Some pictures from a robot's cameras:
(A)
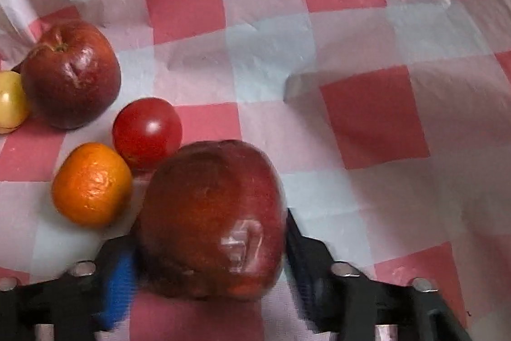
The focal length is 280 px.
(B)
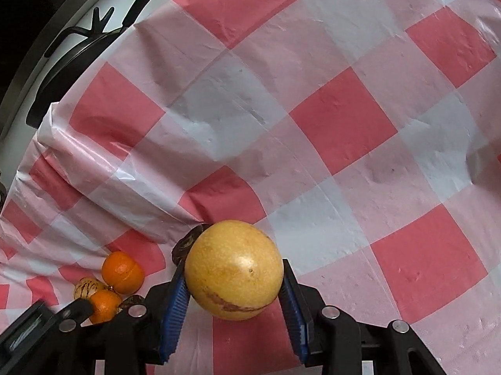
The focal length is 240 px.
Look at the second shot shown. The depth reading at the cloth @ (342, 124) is 6 in.
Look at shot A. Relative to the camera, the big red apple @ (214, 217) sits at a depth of 3 in.
